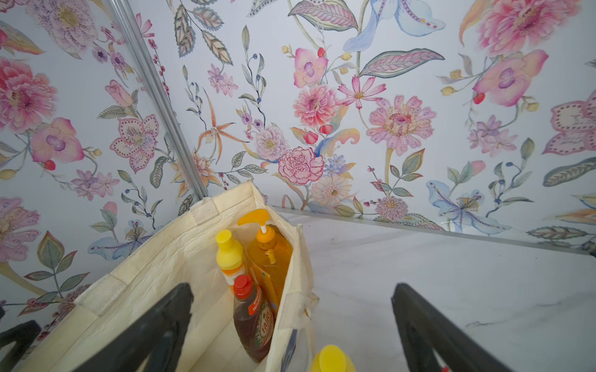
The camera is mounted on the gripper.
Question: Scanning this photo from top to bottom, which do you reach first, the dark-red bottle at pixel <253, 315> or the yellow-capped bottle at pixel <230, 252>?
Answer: the yellow-capped bottle

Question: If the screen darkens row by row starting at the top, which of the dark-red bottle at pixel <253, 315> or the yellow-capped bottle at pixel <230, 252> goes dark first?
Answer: the yellow-capped bottle

